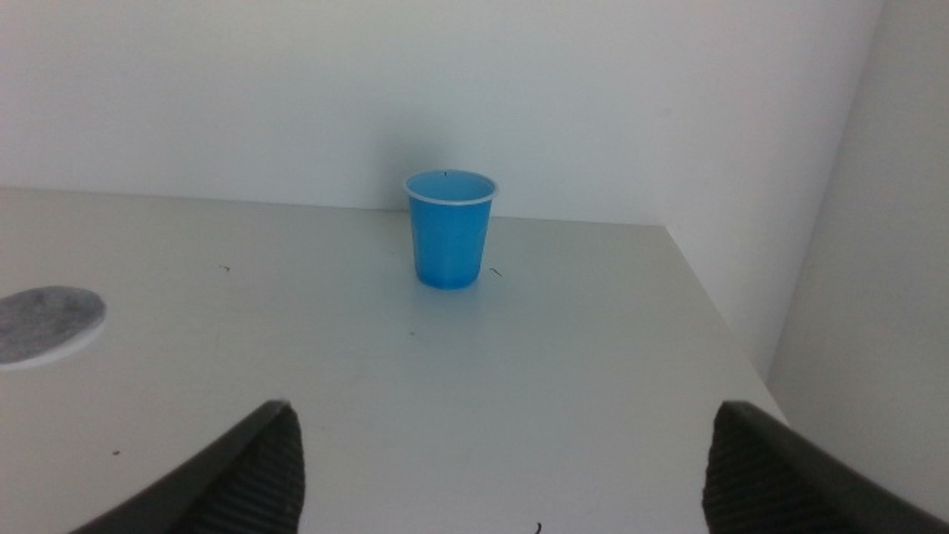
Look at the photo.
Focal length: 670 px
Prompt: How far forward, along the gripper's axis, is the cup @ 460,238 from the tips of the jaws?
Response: 37.2 cm

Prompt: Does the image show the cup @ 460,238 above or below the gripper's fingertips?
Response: Above

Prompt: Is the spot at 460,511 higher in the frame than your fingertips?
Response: Nope

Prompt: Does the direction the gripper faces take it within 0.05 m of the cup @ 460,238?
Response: Nope

